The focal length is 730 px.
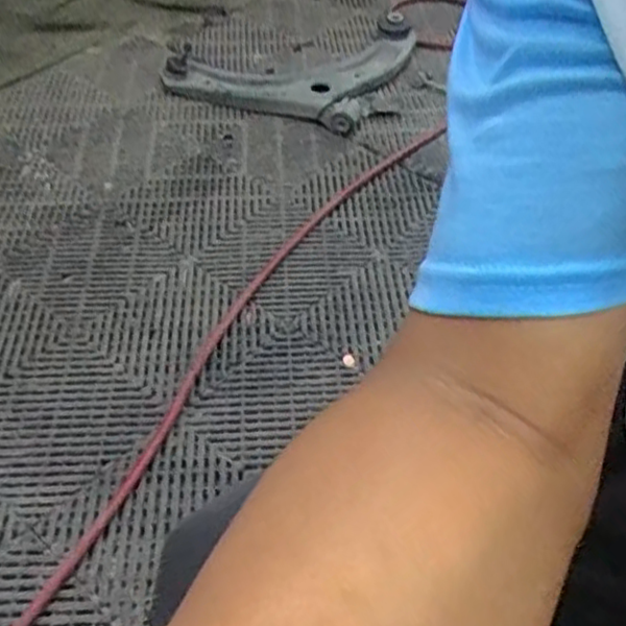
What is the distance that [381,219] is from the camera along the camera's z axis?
1.131m

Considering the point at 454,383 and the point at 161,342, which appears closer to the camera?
the point at 454,383

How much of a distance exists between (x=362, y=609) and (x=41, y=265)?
0.964m

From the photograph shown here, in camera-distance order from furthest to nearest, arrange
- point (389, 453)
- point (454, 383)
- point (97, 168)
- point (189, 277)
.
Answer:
point (97, 168)
point (189, 277)
point (454, 383)
point (389, 453)

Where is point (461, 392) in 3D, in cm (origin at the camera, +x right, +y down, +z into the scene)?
(5.1, 2.7, 24.6)

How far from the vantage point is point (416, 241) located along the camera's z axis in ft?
3.589

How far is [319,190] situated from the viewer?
1.178 meters

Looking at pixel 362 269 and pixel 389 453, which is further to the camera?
pixel 362 269

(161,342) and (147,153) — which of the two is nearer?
(161,342)

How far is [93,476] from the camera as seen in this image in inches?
32.13

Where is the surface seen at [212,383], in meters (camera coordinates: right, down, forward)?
(-0.126, 0.088, 0.910)

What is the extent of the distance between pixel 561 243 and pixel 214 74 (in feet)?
4.124

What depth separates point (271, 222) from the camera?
3.681 ft

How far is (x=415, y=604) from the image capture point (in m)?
0.183

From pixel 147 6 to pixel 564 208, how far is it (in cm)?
150.2

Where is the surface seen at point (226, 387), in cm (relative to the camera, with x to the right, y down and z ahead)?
(-10.8, 9.3, 90.6)

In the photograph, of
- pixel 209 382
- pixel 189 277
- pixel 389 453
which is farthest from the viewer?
pixel 189 277

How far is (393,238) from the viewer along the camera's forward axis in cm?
110.2

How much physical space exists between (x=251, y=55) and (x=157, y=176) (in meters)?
0.403

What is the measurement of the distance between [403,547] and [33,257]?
0.987 metres

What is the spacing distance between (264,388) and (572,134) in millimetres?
708

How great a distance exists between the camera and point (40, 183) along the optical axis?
1.193 meters

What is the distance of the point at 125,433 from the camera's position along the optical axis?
2.829 feet
